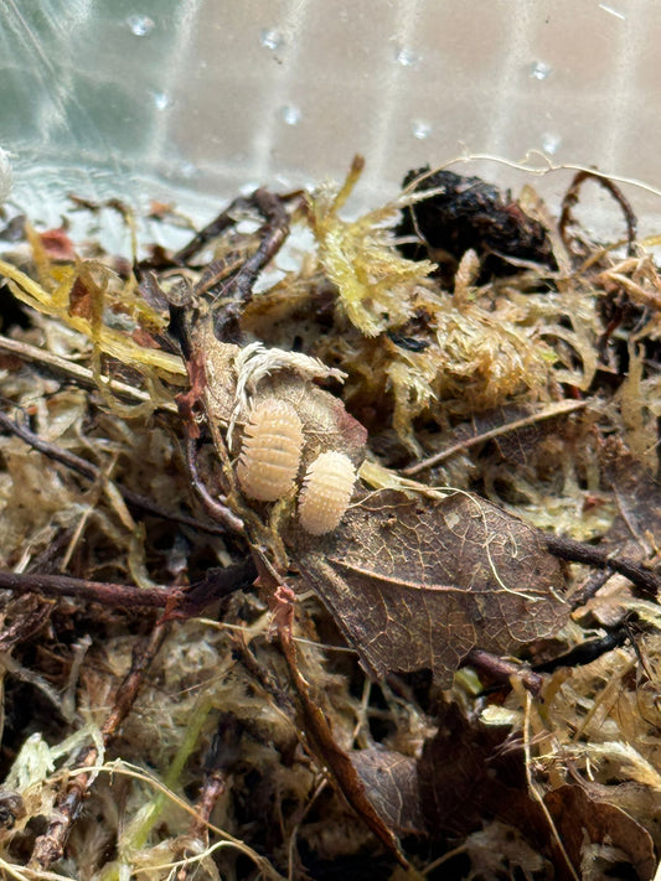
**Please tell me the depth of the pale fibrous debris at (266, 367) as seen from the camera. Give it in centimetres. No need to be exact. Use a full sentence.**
From where the picture was taken, the pale fibrous debris at (266, 367) is about 11 cm away.

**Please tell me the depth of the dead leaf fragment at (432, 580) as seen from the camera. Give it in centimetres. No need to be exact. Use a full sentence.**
From where the picture was taken, the dead leaf fragment at (432, 580) is about 11 cm away.

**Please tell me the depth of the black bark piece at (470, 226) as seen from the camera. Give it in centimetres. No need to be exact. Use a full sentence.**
From where the picture was taken, the black bark piece at (470, 226) is about 14 cm away.

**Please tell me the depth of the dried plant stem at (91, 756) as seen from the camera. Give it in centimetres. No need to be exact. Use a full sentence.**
From where the picture was taken, the dried plant stem at (91, 756) is about 11 cm away.

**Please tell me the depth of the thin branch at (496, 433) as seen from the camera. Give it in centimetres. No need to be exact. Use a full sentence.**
From where the picture was taken, the thin branch at (496, 433) is about 12 cm away.

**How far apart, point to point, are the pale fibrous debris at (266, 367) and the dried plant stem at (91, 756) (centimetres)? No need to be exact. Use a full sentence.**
Going straight from the pale fibrous debris at (266, 367) to the dried plant stem at (91, 756) covers 4 cm.

